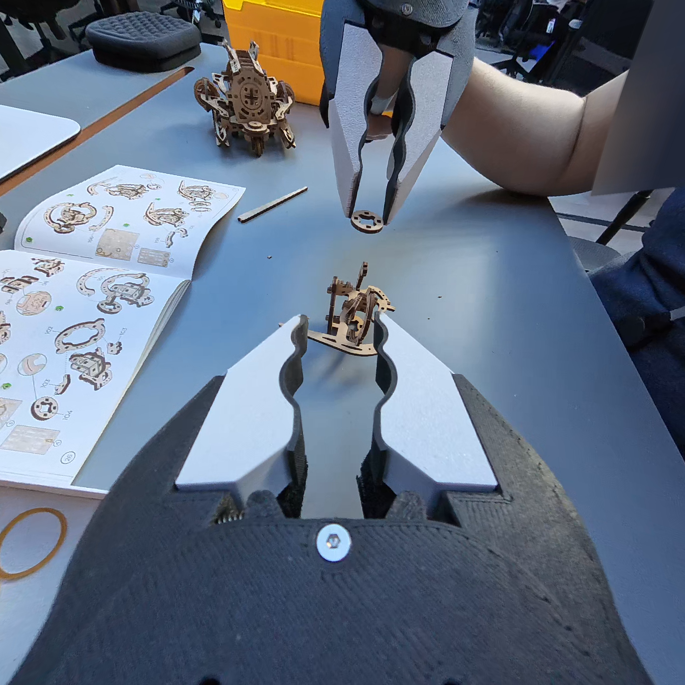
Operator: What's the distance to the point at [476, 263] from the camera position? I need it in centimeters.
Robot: 29.6 centimeters.
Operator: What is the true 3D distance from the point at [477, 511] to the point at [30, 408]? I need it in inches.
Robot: 9.2 inches.
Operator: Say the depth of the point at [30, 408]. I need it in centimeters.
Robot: 16.5 centimeters.
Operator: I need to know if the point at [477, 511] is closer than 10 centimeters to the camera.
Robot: Yes.
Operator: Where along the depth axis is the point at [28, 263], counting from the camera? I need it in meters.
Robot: 0.213 meters.
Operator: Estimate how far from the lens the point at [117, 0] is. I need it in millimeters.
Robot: 2102 millimeters.
